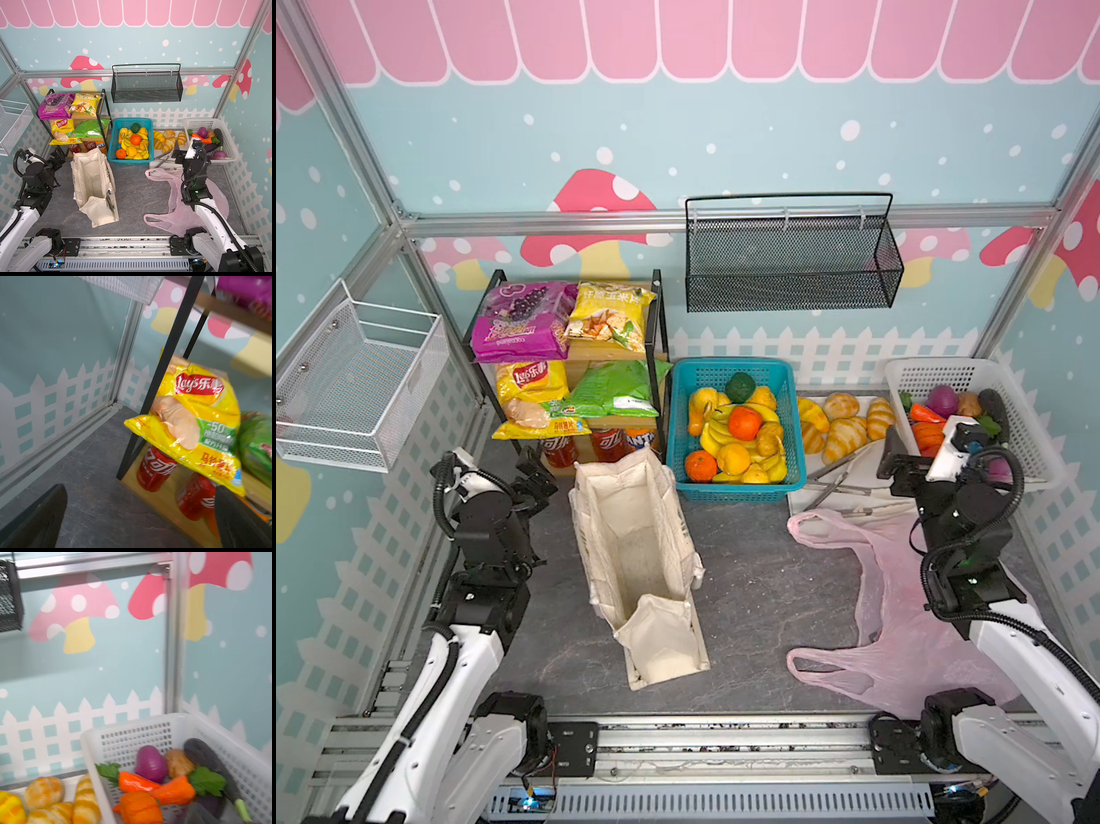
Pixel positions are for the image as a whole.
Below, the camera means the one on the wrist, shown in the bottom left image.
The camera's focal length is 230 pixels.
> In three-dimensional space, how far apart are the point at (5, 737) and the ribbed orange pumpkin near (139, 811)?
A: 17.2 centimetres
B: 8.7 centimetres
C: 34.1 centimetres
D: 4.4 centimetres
C: 34.1 centimetres
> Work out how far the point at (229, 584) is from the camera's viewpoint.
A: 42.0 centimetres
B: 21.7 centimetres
A: 42.0 centimetres
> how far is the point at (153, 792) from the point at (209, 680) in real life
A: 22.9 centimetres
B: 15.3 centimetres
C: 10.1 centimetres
A: 22.9 centimetres
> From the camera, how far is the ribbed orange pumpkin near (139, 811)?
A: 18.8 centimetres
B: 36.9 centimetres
B: 36.9 centimetres
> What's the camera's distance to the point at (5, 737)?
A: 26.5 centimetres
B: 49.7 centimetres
B: 49.7 centimetres
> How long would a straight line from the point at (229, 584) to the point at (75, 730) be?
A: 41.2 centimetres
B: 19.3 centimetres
A: 41.2 centimetres
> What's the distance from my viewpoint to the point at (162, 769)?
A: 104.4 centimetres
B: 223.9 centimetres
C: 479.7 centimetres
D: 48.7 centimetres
D: 48.7 centimetres
